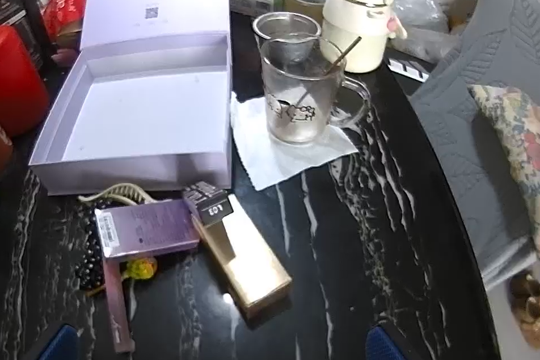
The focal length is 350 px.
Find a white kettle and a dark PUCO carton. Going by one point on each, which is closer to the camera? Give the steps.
White kettle: pixel (361, 3), depth ≈ 35.4 cm
Dark PUCO carton: pixel (209, 199), depth ≈ 25.2 cm
Comparison: 25.2 < 35.4
Answer: dark PUCO carton
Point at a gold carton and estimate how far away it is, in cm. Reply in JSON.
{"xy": [244, 261], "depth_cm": 28.8}
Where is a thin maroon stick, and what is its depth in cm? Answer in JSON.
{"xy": [119, 307], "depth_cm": 29.7}
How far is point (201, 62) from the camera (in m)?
0.467
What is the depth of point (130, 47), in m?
0.442
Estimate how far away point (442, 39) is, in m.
1.384
